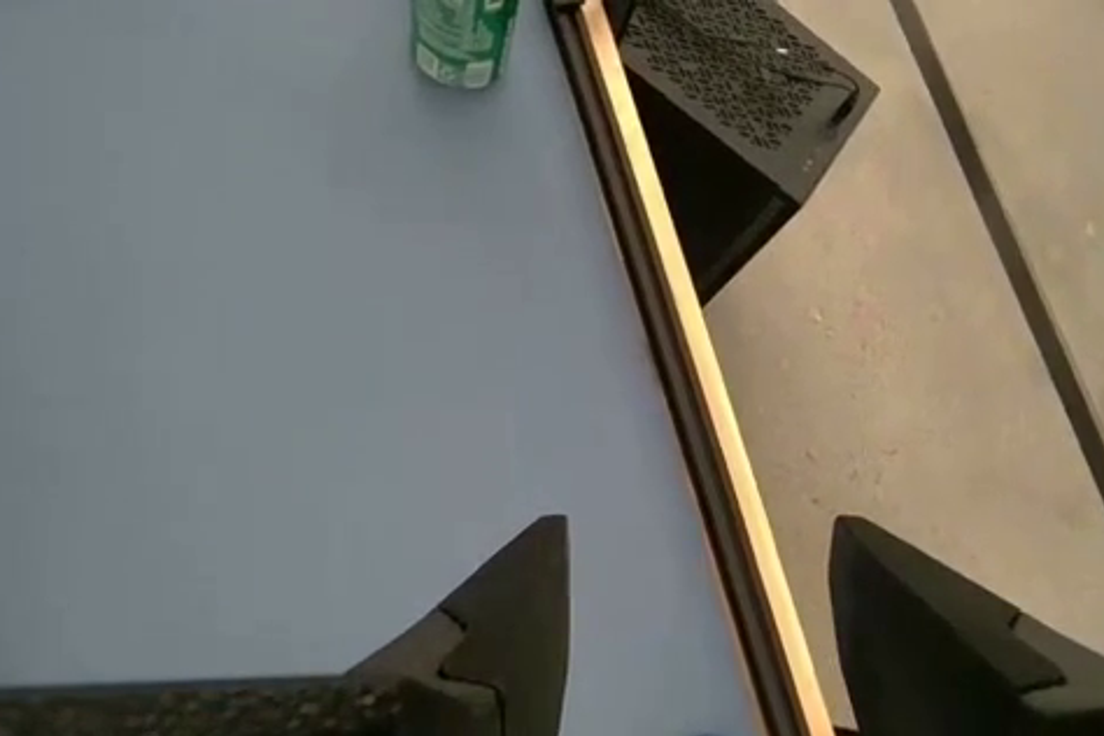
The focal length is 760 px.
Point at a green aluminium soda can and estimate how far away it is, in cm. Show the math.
Location: (478, 43)
Edge pixels: (413, 44), (508, 44)
Span in pixels = 508 - 413 = 95 px
Actual span ~ 6.1 cm
Depth = focal length * actual span / span in pixels = 760 * 6.1 / 95 = 48.8 cm
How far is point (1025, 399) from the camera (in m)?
1.775
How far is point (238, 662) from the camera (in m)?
0.404
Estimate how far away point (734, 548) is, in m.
0.497
